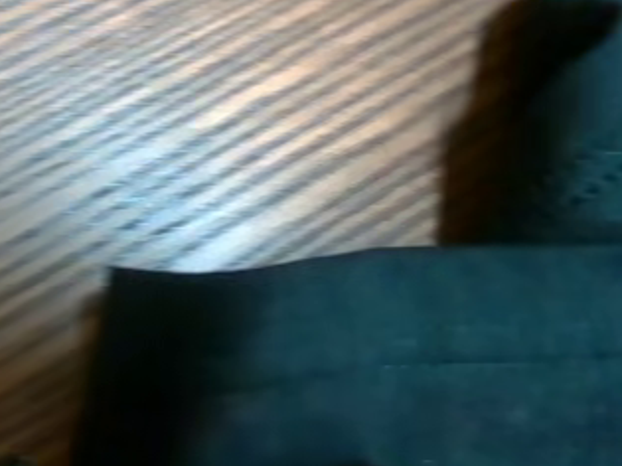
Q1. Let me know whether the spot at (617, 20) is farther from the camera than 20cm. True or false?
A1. false

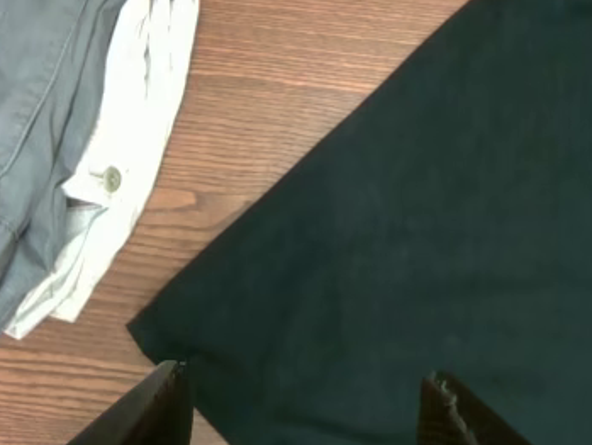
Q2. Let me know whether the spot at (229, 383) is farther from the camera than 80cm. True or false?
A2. false

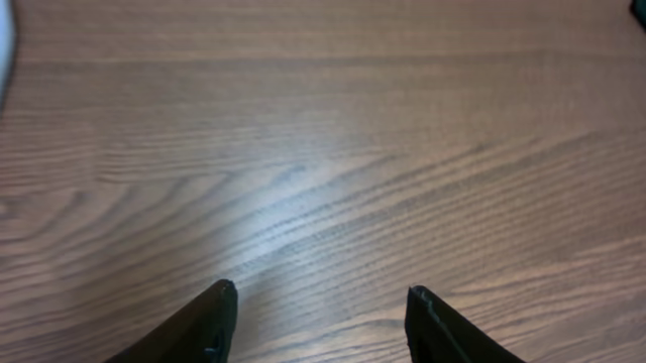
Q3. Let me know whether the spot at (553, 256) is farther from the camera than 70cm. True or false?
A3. false

